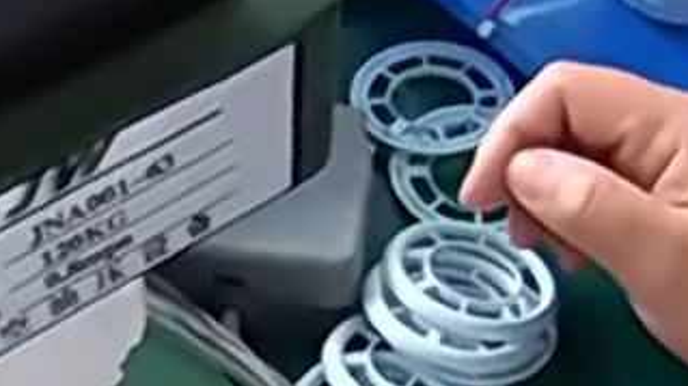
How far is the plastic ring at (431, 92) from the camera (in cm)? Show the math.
Edge pixels: (349, 96), (514, 96)
Physical span ≈ 5.8 cm
Span in the image = 514 − 349 = 165 px
Focal length ≈ 1380 px
Distance from the camera = focal length × physical span ÷ span in the image = 1380 × 5.8 ÷ 165 = 48.5 cm
